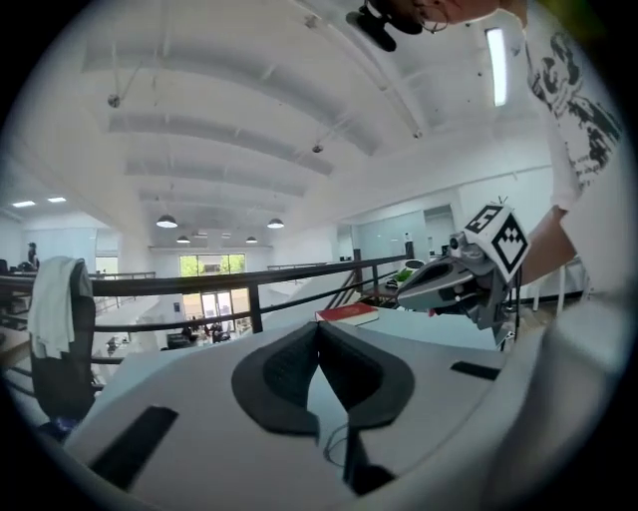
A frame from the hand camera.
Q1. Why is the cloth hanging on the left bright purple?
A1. It isn't purple; it's a pale, whitish color.

Q2. Quick sanity check: the surface at (187,202) more than 8 meters out from the camera? Return a boolean.
A2. False

Q3. Is the camera more than 1.5 meters away from the red book at (348,314)? Return a boolean.
A3. False

Q4. Quick one: depth of the surface at (307,276) in meters?
A4. The depth is 1.11 meters.

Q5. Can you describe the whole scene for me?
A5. A fisheye view looks past a dark two-fingered gripper across a white table in a bright, high-ceilinged white space. A person on the right is next to another gripper-like device with black-and-white square markers. Beyond a dark railing, a lower area with hanging lamps and bright windows is visible.

Q6. Is the surface at (277,146) nearer than 7 meters to the camera or not? Return a boolean.
A6. True

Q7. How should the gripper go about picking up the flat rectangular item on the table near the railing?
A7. Close the jaws gently on its opposite edges and keep it level as you lift.

